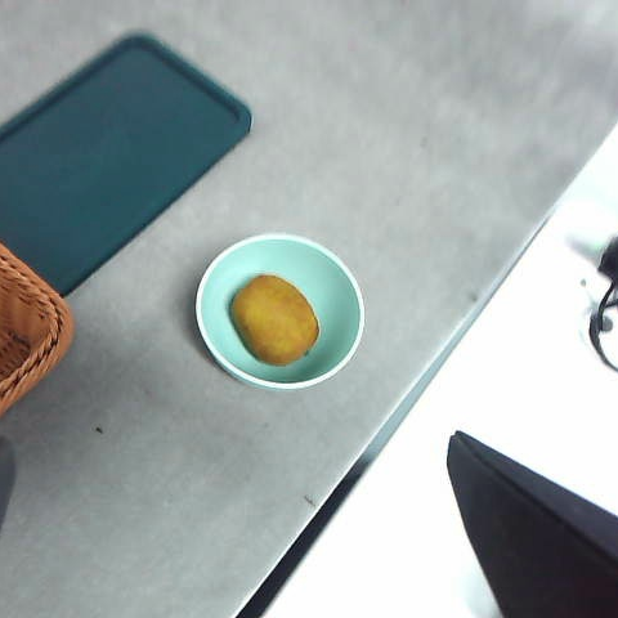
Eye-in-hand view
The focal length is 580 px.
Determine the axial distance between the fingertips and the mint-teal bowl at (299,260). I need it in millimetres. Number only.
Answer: 339
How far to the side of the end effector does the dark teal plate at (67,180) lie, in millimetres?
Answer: left 146
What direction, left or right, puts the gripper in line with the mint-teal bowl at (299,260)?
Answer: right
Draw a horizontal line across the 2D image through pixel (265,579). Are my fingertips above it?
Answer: yes
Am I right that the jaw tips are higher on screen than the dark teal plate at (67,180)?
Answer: no
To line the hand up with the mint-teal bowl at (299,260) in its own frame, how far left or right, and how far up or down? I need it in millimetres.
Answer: right 50 / down 53
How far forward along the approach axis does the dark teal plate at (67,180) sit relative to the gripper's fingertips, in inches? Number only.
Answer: 16.2
